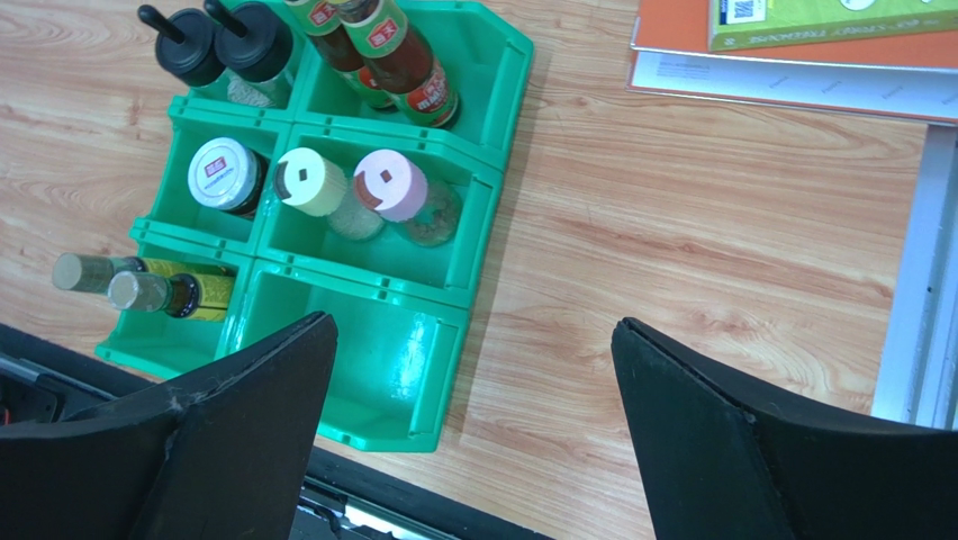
How wide do my fingers need to spread to hold the white-capped jar at pixel column 227, row 168? -> 66 mm
The white-capped jar at pixel column 227, row 168 — depth? -> 404 mm
